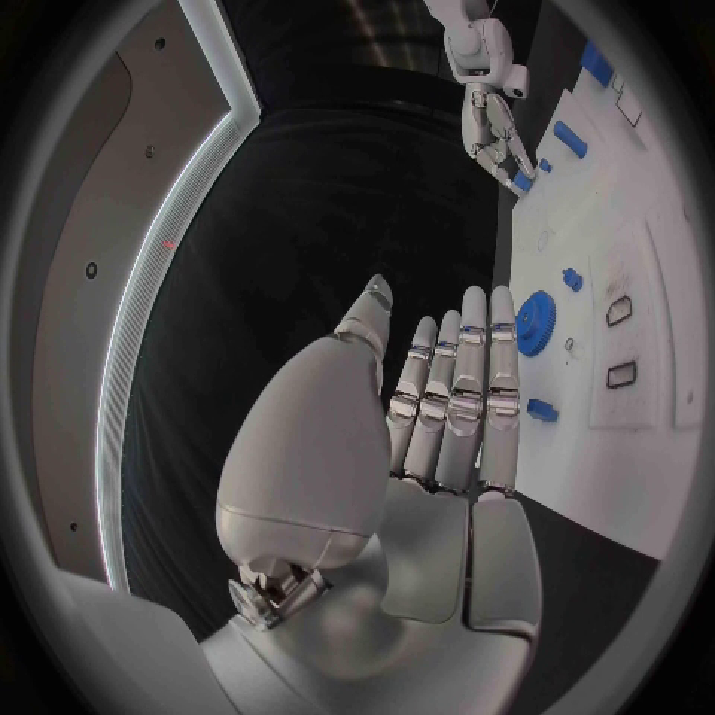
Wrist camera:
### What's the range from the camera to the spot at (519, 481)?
approx. 14.8 centimeters

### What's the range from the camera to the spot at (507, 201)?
approx. 30.9 centimeters

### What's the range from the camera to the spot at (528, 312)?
approx. 17.5 centimeters

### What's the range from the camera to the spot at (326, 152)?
approx. 79.5 centimeters

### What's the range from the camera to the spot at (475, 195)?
approx. 69.6 centimeters

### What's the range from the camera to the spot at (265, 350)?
approx. 68.2 centimeters

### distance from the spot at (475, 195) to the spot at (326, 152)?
approx. 71.8 centimeters

